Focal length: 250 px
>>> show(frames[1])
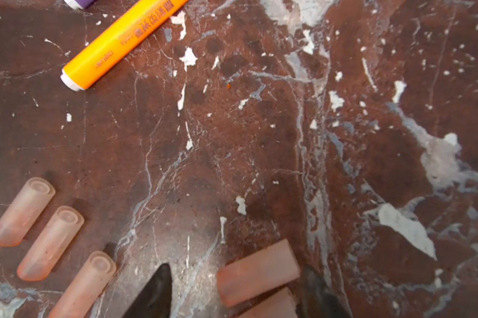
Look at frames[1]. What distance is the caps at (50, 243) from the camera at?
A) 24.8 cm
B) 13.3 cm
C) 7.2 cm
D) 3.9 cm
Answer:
B)
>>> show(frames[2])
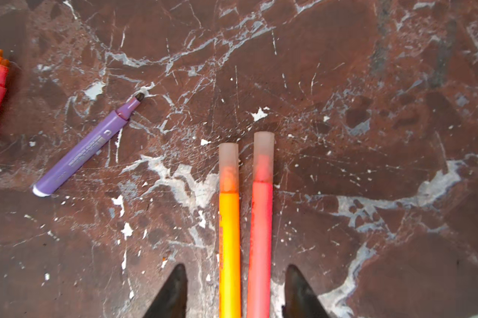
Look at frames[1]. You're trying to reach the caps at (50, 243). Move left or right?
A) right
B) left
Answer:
B)
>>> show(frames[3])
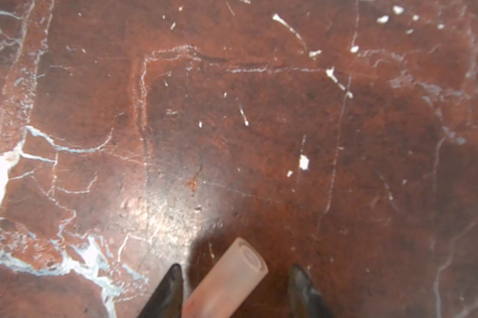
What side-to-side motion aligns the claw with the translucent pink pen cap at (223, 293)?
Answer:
Left 0.2 cm.
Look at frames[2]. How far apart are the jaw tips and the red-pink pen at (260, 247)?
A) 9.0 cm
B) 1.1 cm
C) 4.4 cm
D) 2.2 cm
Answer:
A)
